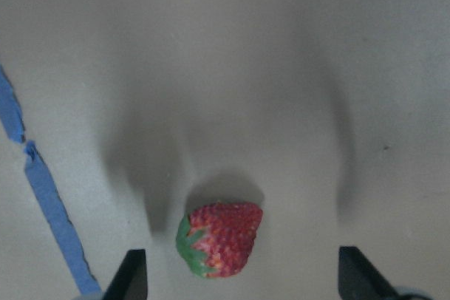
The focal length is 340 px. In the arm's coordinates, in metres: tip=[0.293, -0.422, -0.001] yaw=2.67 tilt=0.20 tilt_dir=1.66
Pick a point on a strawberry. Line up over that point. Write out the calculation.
Strawberry: at (216, 236)
Where the gripper would land: (237, 248)
Error right in the picture: about -0.013 m
Error up in the picture: about 0.024 m
Picture right, in the arm's axes = (cos(yaw), sin(yaw)) = (cos(2.67), sin(2.67)) = (-0.891, 0.454)
Picture up, in the arm's axes = (-sin(yaw), cos(yaw)) = (-0.454, -0.891)
Move = error right * picture right + error up * picture up = -0.013 * (-0.891, 0.454) + 0.024 * (-0.454, -0.891) = (0.001, -0.027) m
Goal = tip + move = (0.293, -0.422) + (0.001, -0.027) = (0.294, -0.449) m
Length of the move = sqrt(0.001^2 + (-0.027)^2) = 0.027 m
Lined up already (within 0.02 m)? 0.027 >= 0.02, so no
